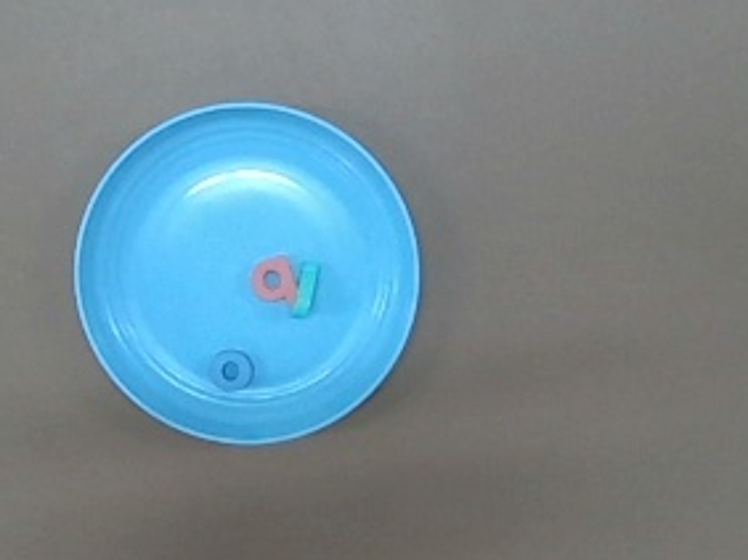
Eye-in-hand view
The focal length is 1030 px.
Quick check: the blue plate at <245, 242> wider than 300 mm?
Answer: No
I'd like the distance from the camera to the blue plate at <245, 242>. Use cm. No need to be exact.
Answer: About 61 cm
